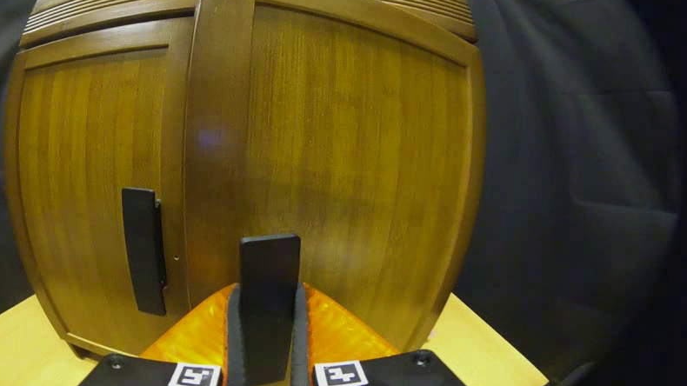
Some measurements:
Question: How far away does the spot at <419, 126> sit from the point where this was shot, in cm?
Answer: 22.6 centimetres

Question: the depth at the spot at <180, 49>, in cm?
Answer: 18.0 centimetres

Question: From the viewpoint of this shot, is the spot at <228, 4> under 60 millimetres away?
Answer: no

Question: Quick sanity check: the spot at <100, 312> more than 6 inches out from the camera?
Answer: yes

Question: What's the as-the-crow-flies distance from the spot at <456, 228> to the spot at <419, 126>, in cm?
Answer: 12.8 centimetres

